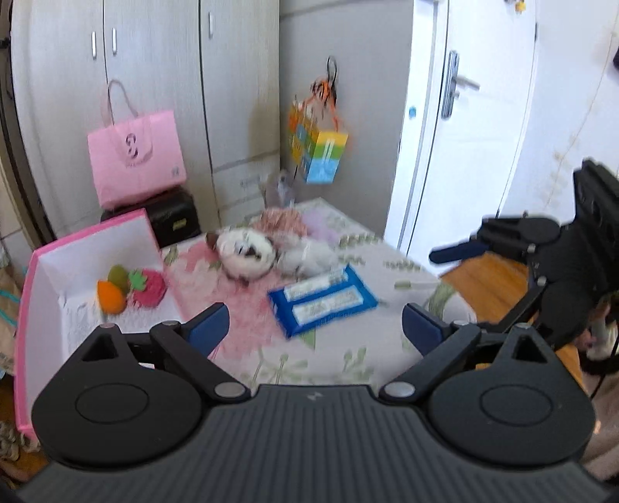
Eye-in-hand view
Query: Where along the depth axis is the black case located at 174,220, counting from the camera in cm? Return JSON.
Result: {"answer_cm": 86.7}
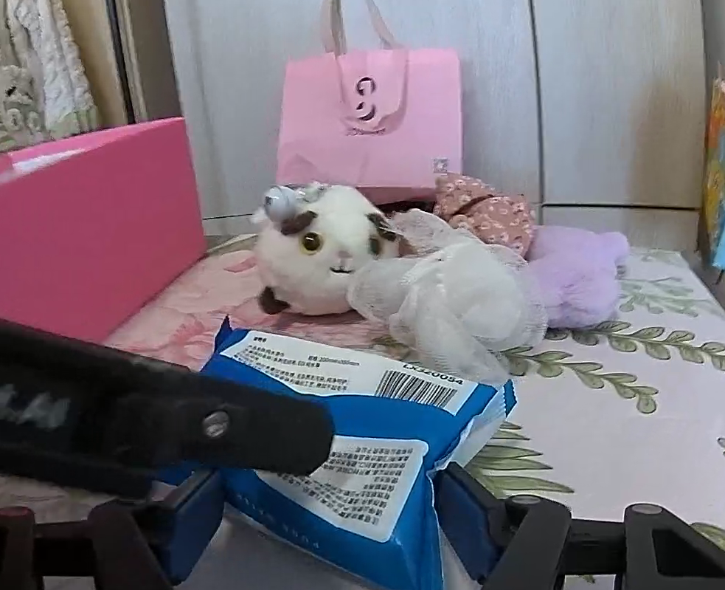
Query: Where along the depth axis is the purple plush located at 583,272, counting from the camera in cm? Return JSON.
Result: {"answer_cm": 25.6}
